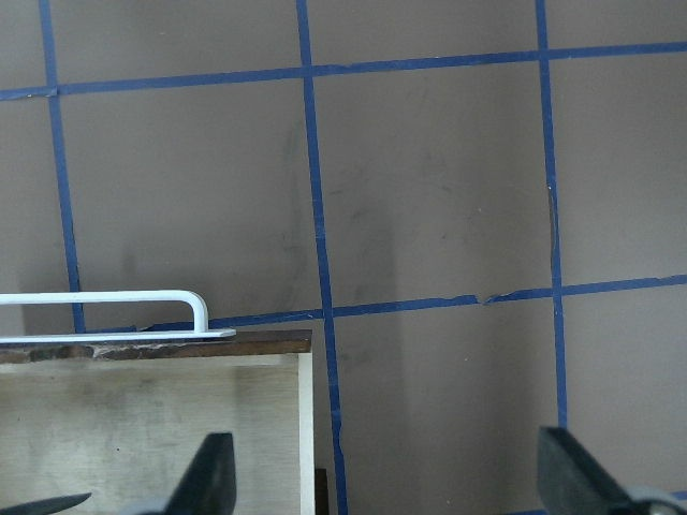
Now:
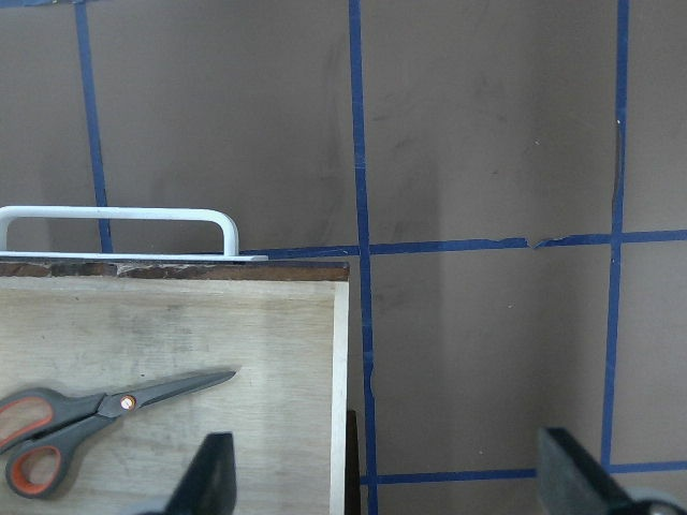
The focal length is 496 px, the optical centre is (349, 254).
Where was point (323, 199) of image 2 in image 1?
[287, 267]
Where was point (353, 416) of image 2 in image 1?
[324, 474]
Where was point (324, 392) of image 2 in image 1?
[293, 455]
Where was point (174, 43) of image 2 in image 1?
[144, 130]
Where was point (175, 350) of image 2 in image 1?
[149, 422]
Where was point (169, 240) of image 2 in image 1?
[140, 312]
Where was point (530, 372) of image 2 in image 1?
[489, 421]
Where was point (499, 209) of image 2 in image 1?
[450, 270]
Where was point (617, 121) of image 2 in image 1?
[549, 188]
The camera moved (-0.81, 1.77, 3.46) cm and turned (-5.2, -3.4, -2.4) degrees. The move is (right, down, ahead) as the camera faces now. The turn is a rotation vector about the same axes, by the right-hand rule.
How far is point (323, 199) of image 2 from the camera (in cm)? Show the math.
Same point in image 1: (287, 267)
Lens distortion: small
Without the rotation = (287, 267) rotated by (5.2, 3.4, 2.4) degrees = (317, 220)
Parallax in y = 220 - 199 = 21 px
Pixels from centre = 220 - 254 = -34 px
Depth = (focal length * move down - pixels from centre * move ahead) / parallax = (496 * 1.77 - (-34) * 3.46) / 21 = (877.92 - (-117.64)) / 21 = 995.56 / 21 = 47.4 cm
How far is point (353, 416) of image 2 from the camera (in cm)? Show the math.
Same point in image 1: (324, 474)
Lens distortion: small
Without the rotation = (324, 474) rotated by (5.2, 3.4, 2.4) degrees = (346, 421)
Parallax in x = 346 - 353 = -7 px, too small to triangulate
Depth ~ 49.1 cm
